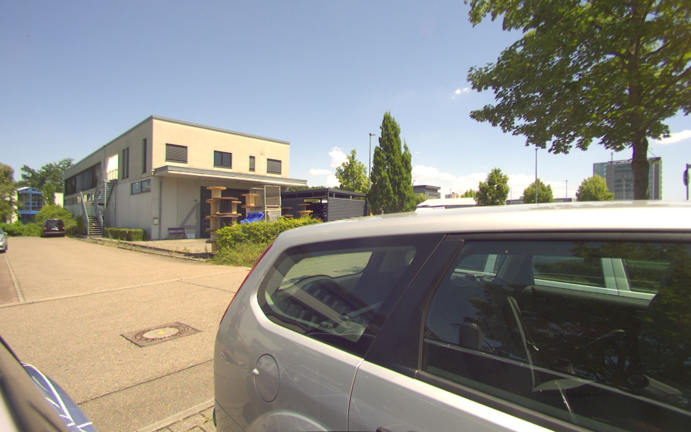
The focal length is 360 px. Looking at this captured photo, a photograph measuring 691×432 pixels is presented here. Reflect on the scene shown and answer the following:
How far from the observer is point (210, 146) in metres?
29.9

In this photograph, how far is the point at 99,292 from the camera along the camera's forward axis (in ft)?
25.8

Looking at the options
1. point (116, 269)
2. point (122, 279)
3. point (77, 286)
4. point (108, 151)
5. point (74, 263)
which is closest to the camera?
point (77, 286)

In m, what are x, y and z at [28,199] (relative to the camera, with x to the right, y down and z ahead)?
(-64.45, -3.14, 74.15)

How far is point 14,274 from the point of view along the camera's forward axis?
10.7 metres

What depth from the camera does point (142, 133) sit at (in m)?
28.7

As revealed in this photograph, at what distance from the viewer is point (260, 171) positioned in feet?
109

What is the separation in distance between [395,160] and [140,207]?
67.0 feet

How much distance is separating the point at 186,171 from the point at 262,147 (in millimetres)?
9163

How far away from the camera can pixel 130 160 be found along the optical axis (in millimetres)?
30982

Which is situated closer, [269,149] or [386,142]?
[386,142]

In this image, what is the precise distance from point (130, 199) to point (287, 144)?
1465cm

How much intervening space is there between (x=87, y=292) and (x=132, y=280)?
1458 mm

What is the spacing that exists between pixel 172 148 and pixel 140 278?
21123 millimetres

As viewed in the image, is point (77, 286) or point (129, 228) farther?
point (129, 228)

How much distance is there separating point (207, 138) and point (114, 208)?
12508 mm

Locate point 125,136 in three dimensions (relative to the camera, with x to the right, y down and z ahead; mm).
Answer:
(-19265, -6803, 32267)

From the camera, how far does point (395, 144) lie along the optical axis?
26918 millimetres

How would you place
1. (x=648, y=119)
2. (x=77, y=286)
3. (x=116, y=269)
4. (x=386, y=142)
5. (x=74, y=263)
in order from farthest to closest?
(x=386, y=142)
(x=74, y=263)
(x=116, y=269)
(x=77, y=286)
(x=648, y=119)

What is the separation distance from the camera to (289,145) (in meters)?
35.5

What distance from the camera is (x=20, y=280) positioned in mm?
9528

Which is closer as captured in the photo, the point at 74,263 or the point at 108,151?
the point at 74,263

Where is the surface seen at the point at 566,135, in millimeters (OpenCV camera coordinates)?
(5485, -1875, 8700)
